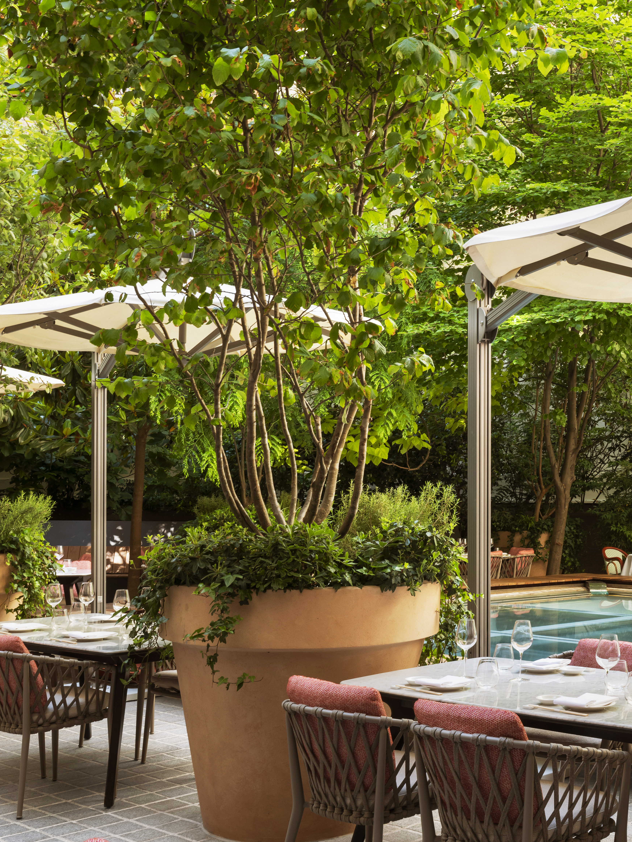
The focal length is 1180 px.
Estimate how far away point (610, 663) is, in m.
4.410
